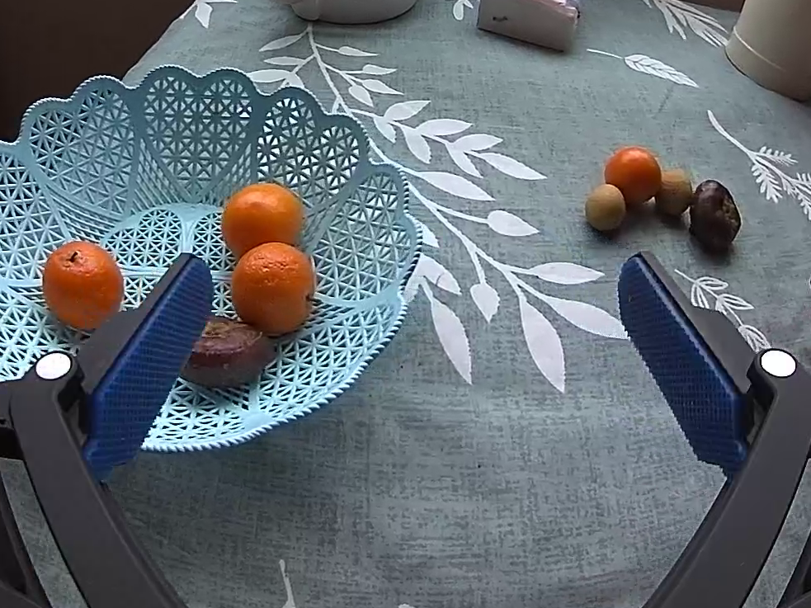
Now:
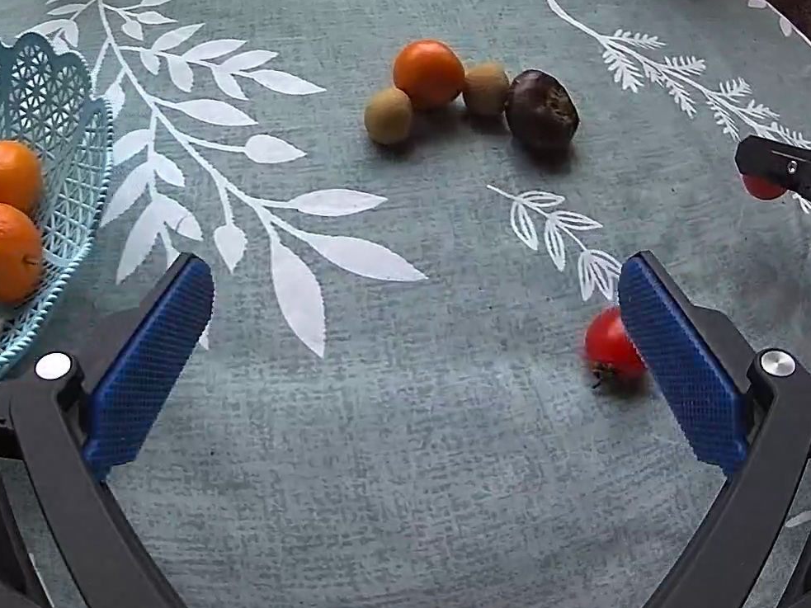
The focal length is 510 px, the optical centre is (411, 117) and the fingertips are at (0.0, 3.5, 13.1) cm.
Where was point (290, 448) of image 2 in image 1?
[544, 461]
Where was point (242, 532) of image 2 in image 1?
[499, 529]
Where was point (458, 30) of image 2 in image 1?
[643, 137]
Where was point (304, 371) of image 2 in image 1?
[550, 403]
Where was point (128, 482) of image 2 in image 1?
[401, 491]
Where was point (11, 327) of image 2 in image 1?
[280, 358]
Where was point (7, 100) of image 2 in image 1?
[256, 142]
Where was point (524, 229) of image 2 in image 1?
[700, 305]
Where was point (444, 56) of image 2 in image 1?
[649, 163]
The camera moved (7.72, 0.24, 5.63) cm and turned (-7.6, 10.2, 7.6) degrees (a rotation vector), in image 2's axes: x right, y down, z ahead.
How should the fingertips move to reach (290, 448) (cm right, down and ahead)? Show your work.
Same point in image 1: (544, 461)
Lens distortion: too large to triangulate
Depth ≈ 13.7 cm
Right of the camera ≈ -3.9 cm
Down from the camera ≈ 10.8 cm
From the fingertips = (right, down, depth) - fingertips = (-3.9, 10.8, 13.7) - (0.0, 3.5, 13.1) = (-3.9, 7.3, 0.6) cm
If I closed now, would that point be between the fingertips? no
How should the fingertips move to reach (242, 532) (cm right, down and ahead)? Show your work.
Same point in image 1: (499, 529)
Lens distortion: too large to triangulate
Depth ≈ 11.1 cm
Right of the camera ≈ -5.2 cm
Down from the camera ≈ 12.8 cm
From the fingertips = (right, down, depth) - fingertips = (-5.2, 12.8, 11.1) - (0.0, 3.5, 13.1) = (-5.2, 9.3, -2.0) cm
If I closed now, would that point be between the fingertips? no
